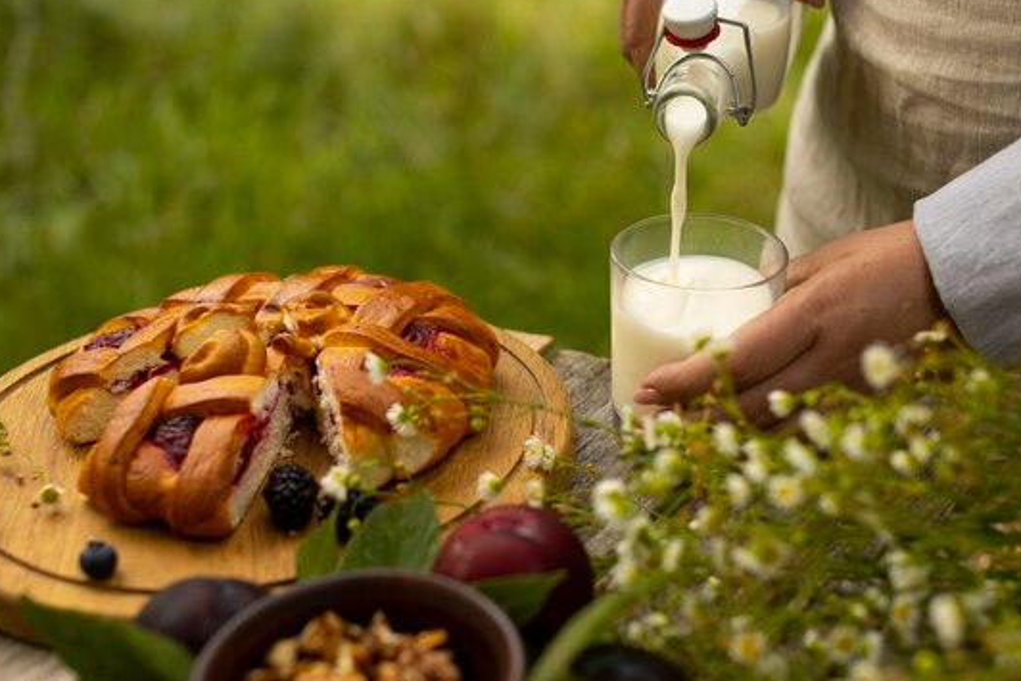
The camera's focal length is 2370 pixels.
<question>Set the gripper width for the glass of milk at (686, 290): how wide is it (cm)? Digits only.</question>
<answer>9.3</answer>
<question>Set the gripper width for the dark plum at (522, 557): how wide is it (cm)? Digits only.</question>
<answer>5.9</answer>
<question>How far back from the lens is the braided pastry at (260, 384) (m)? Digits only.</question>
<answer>1.092</answer>
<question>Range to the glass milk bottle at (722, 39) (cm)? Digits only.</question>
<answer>120.0</answer>
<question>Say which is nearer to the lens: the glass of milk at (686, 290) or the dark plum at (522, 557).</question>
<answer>dark plum</answer>
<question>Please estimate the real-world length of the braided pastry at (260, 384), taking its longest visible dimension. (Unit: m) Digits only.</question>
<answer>0.208</answer>
